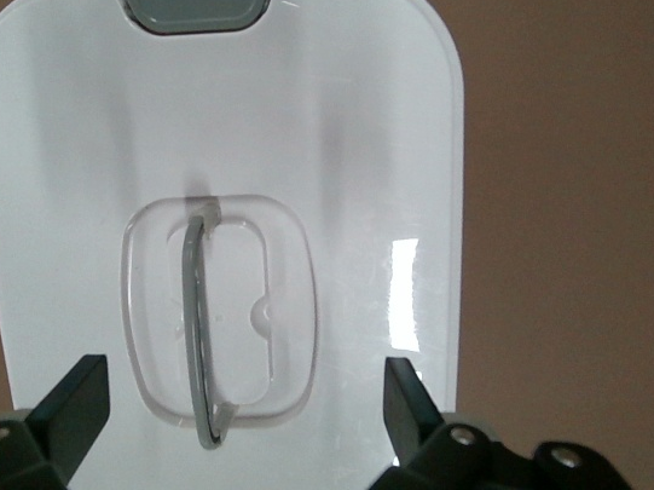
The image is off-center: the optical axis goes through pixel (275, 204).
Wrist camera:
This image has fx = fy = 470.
1. Locate the thin handle relative to the gripper fingertips. Express the answer as x, y, z in metres on the camera axes x forward, y left, z up.
(0.067, 0.021, -0.046)
2. Output the position of the lid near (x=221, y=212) minus the position of the fingertips, along camera axes x forward, y left, z up, in metres.
(0.061, 0.016, 0.059)
